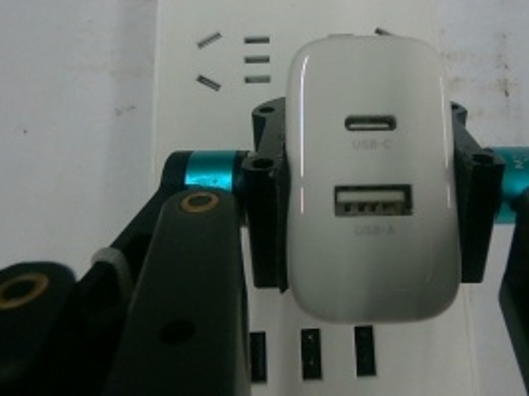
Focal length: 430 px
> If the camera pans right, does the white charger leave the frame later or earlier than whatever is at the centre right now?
later
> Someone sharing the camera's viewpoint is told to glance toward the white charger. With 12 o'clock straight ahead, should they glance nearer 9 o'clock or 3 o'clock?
3 o'clock
